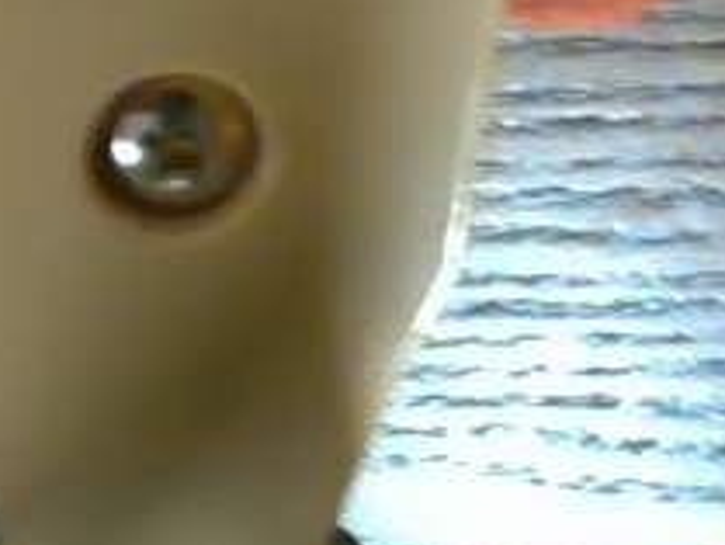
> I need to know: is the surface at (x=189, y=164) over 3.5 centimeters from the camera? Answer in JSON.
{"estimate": true}
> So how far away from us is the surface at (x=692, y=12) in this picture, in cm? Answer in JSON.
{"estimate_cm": 8.1}
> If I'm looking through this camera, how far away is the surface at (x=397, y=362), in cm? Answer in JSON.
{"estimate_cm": 7.1}
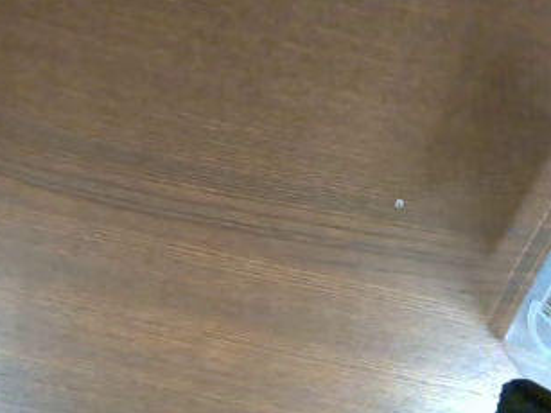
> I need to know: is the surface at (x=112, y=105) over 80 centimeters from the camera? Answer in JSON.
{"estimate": false}
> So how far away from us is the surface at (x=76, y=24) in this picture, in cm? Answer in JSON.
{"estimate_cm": 30.3}
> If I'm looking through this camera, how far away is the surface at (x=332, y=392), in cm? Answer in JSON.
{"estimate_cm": 36.3}
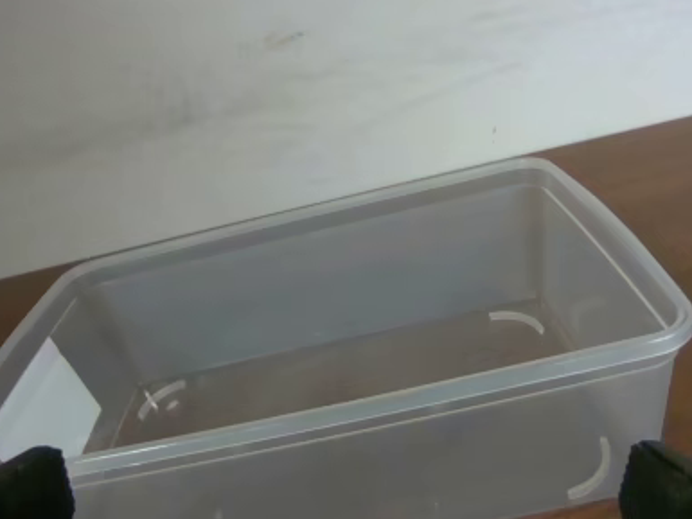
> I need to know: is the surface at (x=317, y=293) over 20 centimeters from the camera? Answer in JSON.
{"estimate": true}
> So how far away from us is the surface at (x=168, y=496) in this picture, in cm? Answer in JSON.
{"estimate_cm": 23.5}
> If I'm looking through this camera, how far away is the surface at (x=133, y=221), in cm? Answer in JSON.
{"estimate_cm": 64.2}
